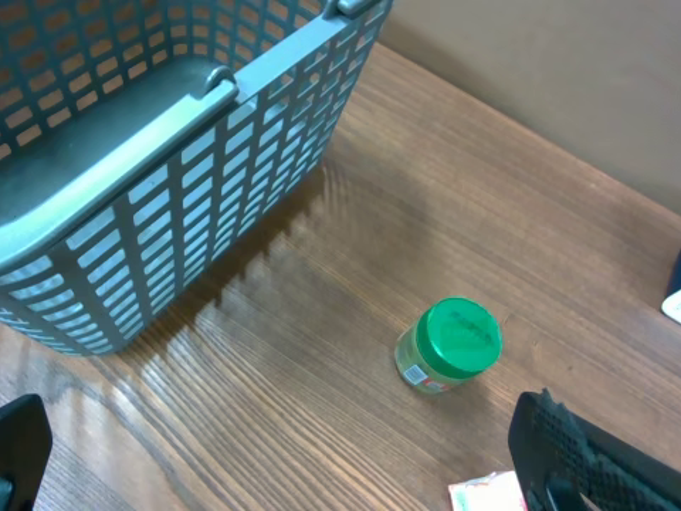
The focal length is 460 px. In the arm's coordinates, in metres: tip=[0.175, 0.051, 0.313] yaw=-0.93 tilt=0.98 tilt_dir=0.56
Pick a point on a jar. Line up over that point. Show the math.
Jar: at (449, 347)
Spot straight below the gripper: (229, 491)
Offset right in the image ≈ 0.168 m
Offset up in the image ≈ 0.104 m
Image right, in the arm's axes = (cos(yaw), sin(yaw)) = (cos(-0.93), sin(-0.93)) = (0.598, -0.802)
Image up, in the arm's axes = (-sin(yaw), cos(yaw)) = (0.802, 0.598)
Move = offset right × image right + offset up × image up = 0.168 × (0.598, -0.802) + 0.104 × (0.802, 0.598) = (0.184, -0.073) m
Goal = tip + move = (0.175, 0.051) + (0.184, -0.073) = (0.359, -0.022) m
Length of the move = √(0.184² + (-0.073)²) = 0.198 m
Lined up before moving (within 0.02 m)? 0.198 ≥ 0.02, so no
